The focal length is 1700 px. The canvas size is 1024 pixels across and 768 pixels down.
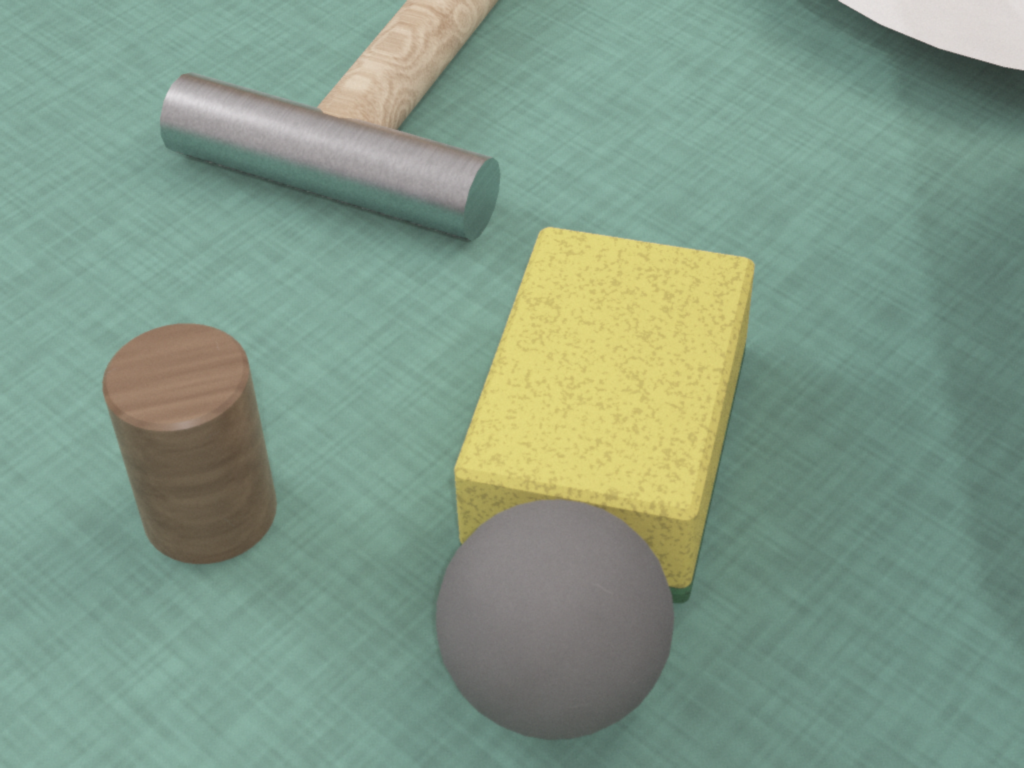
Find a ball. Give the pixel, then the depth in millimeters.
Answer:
[554,619], 378 millimeters

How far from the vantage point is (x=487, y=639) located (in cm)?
38.2

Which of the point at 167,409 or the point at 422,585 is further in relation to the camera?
the point at 422,585

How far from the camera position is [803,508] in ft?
1.517

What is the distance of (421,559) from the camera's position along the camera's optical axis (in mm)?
454

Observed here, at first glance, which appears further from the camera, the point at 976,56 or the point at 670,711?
the point at 976,56

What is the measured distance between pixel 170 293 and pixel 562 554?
19.5 centimetres

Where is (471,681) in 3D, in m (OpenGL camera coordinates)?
(-0.009, -0.068, -0.389)

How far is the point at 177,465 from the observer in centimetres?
42.3

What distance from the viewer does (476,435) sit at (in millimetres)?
432

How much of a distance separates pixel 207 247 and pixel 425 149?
0.251 ft

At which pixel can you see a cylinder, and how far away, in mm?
(192,441), 417 mm

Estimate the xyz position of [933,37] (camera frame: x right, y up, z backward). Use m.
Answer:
(0.141, 0.116, -0.568)

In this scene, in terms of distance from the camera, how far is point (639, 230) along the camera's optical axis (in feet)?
1.768

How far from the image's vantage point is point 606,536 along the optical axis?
39.1 centimetres

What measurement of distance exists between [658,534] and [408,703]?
2.96 inches

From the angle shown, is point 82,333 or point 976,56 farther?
point 976,56

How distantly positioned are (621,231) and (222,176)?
0.439ft

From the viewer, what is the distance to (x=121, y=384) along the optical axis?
42.2 centimetres
